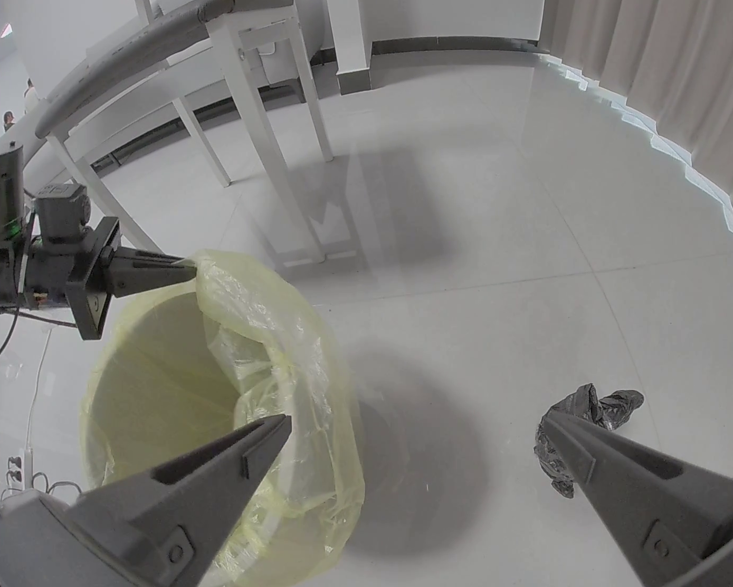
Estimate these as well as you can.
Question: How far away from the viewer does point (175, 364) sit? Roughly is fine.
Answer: 241mm

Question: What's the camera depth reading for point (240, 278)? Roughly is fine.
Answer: 187mm

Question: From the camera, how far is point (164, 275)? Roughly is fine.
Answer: 202mm

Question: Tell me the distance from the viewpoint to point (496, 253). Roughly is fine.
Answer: 470mm

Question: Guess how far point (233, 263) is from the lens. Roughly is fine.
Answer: 203mm

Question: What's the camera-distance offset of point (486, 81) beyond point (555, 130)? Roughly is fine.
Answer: 282mm

